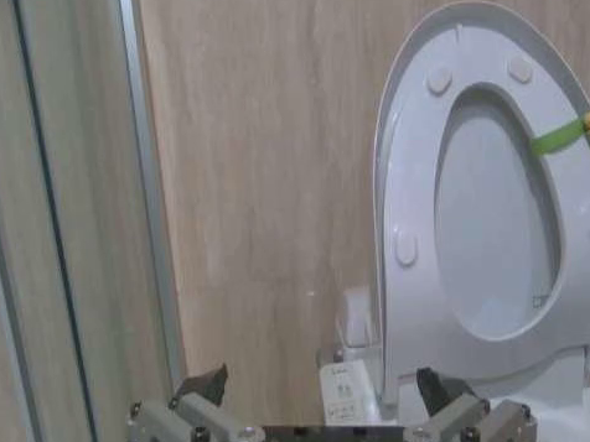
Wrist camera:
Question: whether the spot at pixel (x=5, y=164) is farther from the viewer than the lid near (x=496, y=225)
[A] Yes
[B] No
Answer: [A] Yes

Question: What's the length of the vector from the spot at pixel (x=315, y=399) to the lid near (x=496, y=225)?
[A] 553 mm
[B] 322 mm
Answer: [A] 553 mm

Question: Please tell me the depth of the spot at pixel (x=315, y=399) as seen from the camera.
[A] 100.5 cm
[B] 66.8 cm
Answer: [A] 100.5 cm

